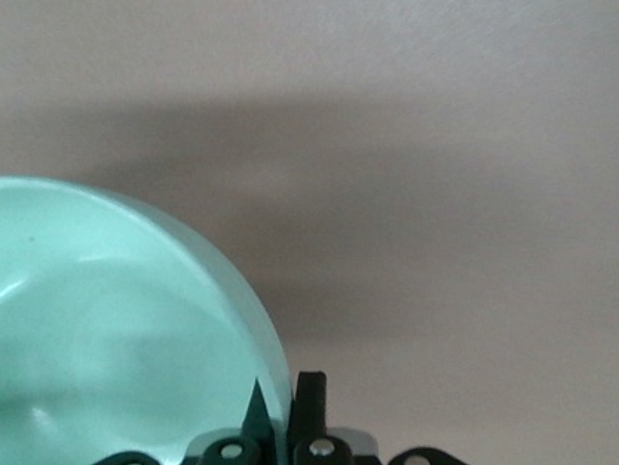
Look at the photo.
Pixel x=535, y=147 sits 23.8 cm from the camera.
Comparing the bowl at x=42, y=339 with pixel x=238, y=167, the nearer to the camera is the bowl at x=42, y=339.
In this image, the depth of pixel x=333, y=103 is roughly 23.6 cm.
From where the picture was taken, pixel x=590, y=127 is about 23.4 cm away.
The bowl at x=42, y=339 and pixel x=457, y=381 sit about 17.6 cm from each other.
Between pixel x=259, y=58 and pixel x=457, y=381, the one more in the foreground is pixel x=259, y=58.
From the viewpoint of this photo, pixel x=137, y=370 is 20.5 cm away.
